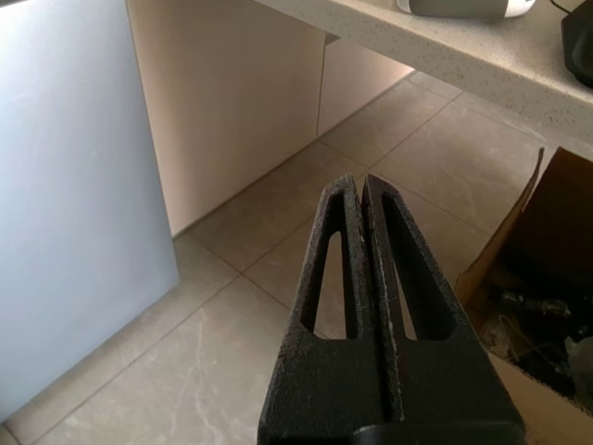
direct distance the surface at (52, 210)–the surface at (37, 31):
30.1 cm
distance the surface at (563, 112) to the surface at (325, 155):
120.2 cm
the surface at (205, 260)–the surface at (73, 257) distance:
43.3 cm
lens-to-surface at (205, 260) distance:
133.2 cm
